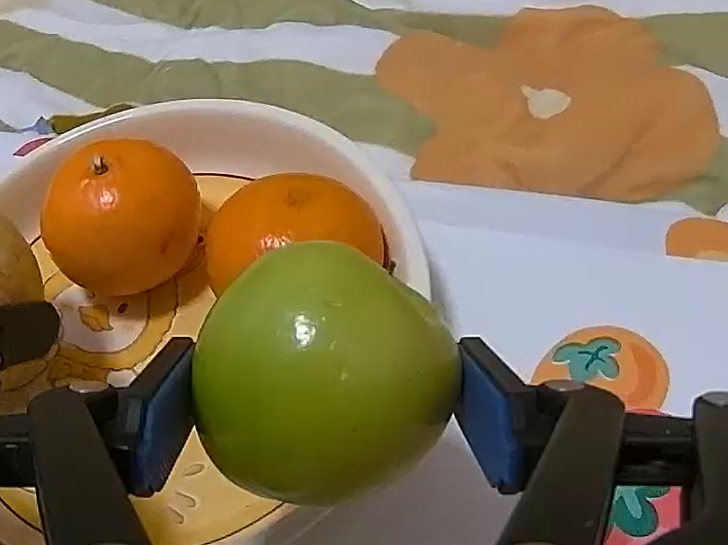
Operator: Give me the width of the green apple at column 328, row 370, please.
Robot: about 4.5 cm
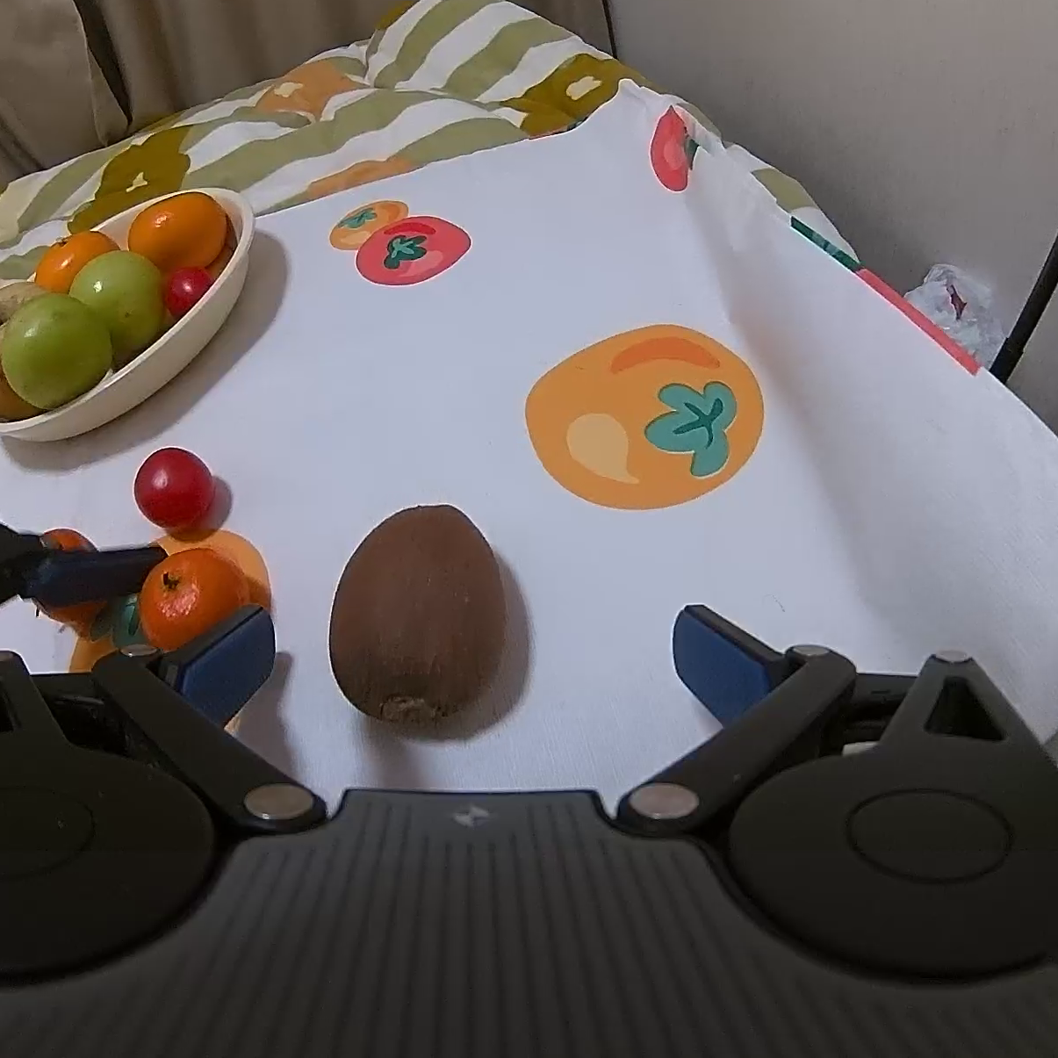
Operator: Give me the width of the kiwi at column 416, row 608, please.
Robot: about 4.7 cm
